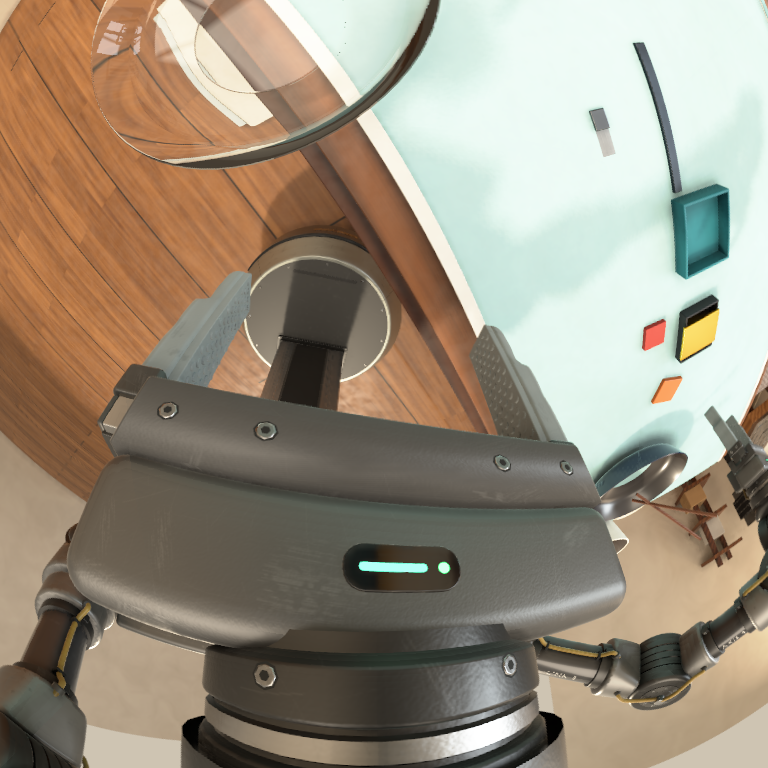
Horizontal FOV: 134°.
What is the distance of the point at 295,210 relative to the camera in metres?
0.981

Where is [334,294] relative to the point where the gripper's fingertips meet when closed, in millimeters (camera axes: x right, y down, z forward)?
(-139, -231, 786)

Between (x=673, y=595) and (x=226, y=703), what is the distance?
3.238m

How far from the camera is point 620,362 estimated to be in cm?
52.7

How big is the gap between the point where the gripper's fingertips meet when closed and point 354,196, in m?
0.283

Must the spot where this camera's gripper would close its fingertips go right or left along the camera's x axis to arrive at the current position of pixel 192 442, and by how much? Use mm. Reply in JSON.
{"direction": "left", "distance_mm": 27}

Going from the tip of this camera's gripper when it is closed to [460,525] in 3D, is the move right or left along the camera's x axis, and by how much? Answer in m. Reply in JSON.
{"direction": "right", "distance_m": 0.021}

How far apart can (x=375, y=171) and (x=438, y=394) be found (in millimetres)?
1302

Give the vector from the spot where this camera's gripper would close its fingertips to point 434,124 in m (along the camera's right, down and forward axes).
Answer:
(0.064, -0.262, 0.138)

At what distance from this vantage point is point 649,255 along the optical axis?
1.246 ft

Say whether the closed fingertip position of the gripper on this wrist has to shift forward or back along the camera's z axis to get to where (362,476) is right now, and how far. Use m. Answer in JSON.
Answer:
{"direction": "back", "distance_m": 0.092}

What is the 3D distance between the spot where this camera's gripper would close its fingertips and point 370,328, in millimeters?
882

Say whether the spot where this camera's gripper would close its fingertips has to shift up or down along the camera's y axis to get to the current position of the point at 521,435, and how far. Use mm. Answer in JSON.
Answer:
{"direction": "down", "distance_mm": 51}

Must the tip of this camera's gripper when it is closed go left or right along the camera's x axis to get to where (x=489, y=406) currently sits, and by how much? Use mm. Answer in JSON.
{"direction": "right", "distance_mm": 53}

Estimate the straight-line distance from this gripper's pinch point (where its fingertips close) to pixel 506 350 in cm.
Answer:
6.5

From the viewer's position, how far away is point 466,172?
0.326m

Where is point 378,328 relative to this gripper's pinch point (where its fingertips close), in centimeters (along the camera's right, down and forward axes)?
(-1.0, -14.2, 87.1)

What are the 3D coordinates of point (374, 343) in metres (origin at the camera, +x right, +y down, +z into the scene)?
(-0.031, -0.131, 1.057)

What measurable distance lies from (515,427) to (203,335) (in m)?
0.113

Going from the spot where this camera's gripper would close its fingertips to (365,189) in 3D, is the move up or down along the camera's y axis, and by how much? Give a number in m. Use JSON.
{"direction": "up", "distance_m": 0.202}
